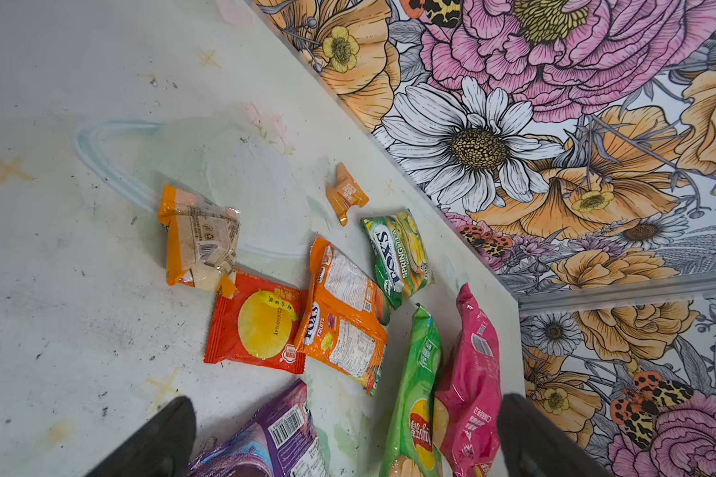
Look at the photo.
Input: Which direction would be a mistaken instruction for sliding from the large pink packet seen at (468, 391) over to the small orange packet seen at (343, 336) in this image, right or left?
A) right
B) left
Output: A)
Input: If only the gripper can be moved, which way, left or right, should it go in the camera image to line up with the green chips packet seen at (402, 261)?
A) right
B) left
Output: A)
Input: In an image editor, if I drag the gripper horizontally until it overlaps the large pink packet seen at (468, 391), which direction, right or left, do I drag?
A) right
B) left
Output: A)
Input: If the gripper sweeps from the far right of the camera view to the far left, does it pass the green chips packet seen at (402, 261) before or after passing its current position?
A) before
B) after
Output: A)
